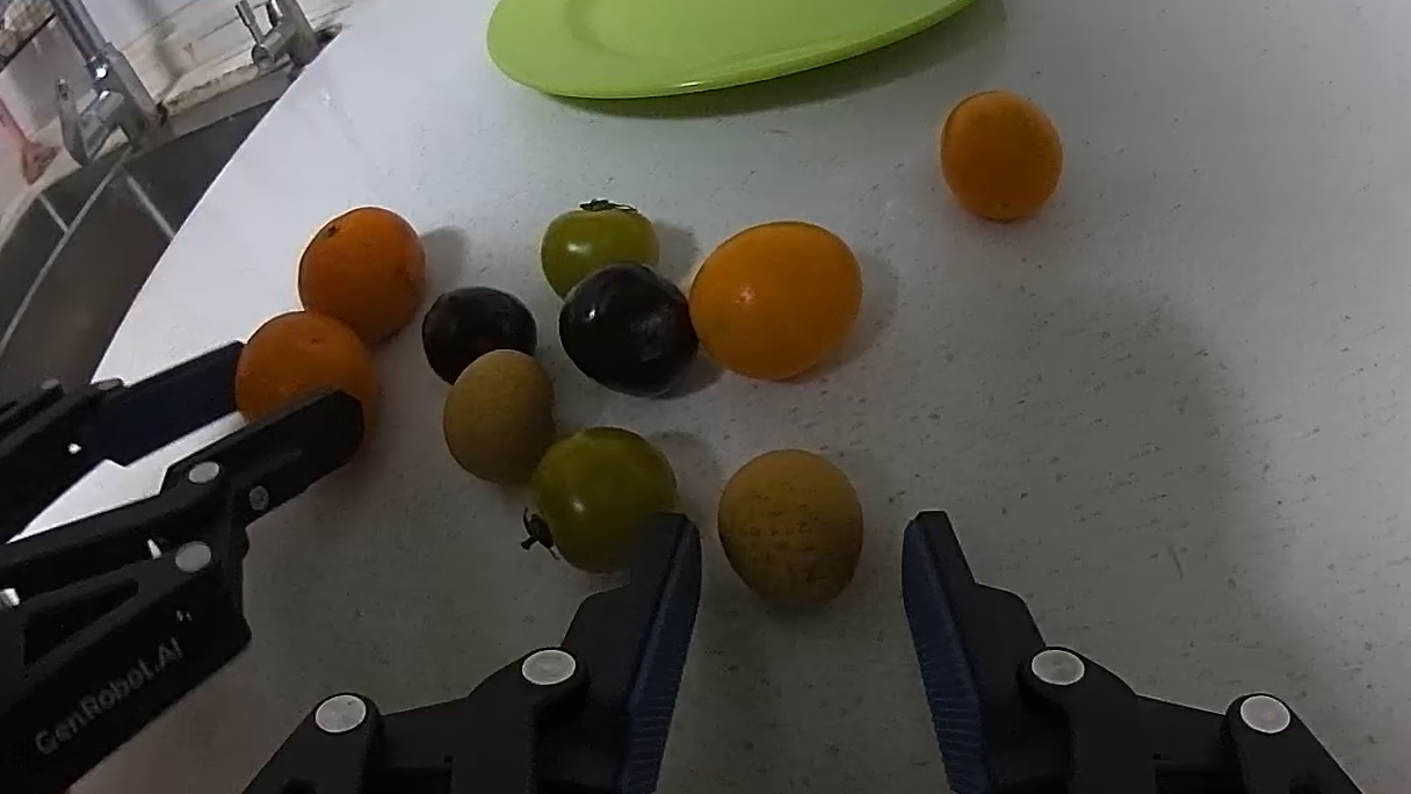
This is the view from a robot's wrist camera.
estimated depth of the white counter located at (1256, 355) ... 14.4 cm
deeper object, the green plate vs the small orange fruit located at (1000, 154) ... The green plate
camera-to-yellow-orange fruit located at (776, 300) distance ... 14.1 cm
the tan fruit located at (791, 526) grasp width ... 2.5 cm
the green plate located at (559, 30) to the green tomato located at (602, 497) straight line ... 21.7 cm
